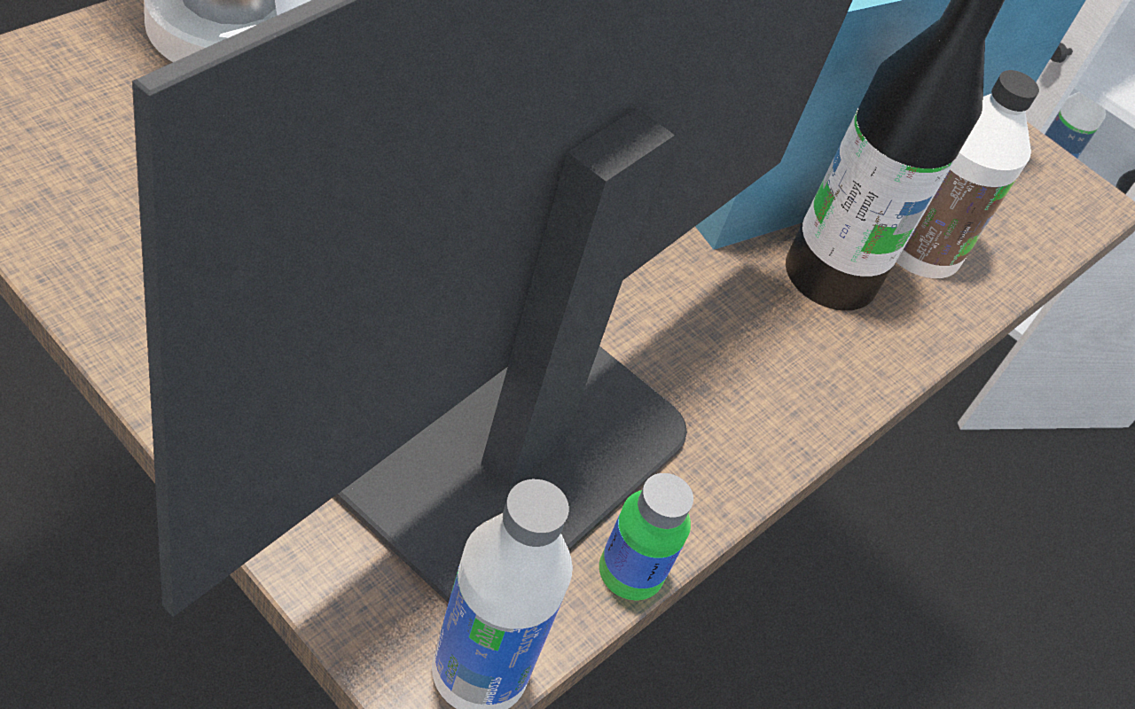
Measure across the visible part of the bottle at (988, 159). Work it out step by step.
Actual span ~ 17.6 cm
Edges: (927, 276), (1032, 78)
Apparent span = sqrt((1032 - 927)**2 + (276 - 78)**2) = 224 px
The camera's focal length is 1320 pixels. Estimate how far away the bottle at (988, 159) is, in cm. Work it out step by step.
Depth = focal length * actual span / apparent span = 1320 * 17.6 / 224 = 103.7 cm
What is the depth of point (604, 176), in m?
0.632
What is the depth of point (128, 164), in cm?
95.4
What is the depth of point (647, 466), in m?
0.868
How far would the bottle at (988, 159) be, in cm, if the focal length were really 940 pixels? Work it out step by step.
Depth = focal length * actual span / apparent span = 940 * 17.6 / 224 = 73.9 cm
